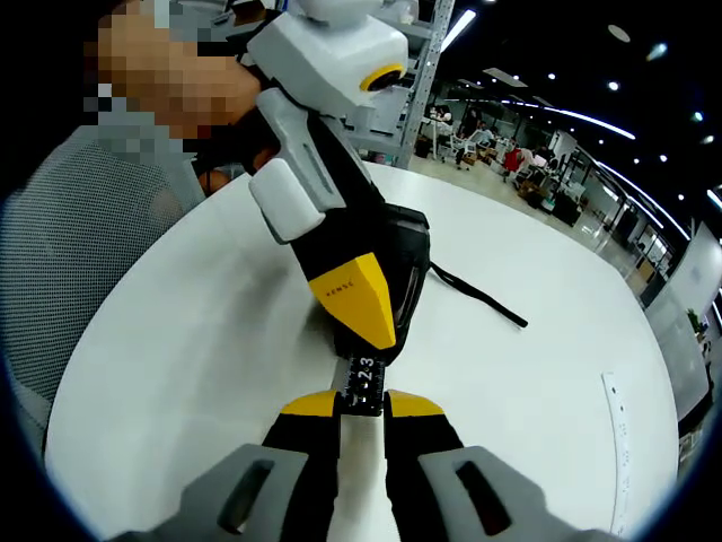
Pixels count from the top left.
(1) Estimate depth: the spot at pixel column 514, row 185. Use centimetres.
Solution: 382.6 centimetres
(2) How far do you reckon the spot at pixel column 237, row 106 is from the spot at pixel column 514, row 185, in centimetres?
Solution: 514.2 centimetres
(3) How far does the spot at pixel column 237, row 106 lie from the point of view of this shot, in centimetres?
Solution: 7.2 centimetres
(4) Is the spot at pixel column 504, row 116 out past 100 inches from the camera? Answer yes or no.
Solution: yes
